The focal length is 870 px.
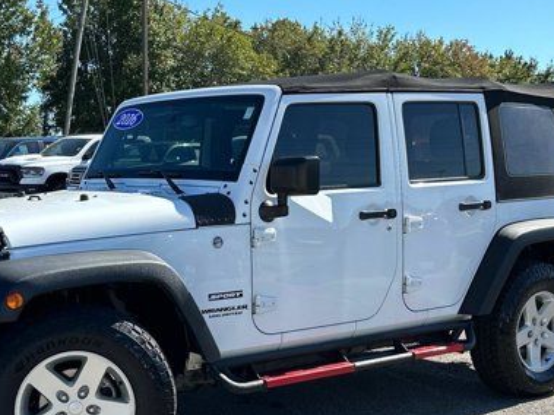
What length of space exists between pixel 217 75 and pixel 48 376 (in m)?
41.8

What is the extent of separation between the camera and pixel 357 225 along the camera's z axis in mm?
4771

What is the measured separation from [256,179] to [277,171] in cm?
18

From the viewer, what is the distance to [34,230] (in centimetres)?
385

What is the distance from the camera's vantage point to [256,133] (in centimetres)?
451

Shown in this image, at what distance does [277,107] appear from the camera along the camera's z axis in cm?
458

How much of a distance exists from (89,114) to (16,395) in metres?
39.8

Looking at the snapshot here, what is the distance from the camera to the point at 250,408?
5366 mm

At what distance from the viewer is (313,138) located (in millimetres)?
4726

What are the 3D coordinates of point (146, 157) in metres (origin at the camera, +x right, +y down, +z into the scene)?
(-0.75, -0.29, 4.99)

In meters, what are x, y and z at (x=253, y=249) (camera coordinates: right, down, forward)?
(-0.12, 0.21, 4.36)

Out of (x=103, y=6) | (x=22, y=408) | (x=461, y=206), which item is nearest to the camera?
(x=22, y=408)

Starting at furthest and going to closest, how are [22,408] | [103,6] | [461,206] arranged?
[103,6] → [461,206] → [22,408]

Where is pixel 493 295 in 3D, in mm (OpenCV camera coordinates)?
(1282, 527, 5272)

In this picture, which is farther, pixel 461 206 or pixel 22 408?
pixel 461 206

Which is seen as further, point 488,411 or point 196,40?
point 196,40

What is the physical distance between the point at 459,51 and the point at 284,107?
55891mm

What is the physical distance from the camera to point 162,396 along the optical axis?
3919 mm

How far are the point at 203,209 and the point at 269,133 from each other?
0.58 metres

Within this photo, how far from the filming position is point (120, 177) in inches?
196

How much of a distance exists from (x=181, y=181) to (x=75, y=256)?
0.97 m

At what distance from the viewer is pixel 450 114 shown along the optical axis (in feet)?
17.6
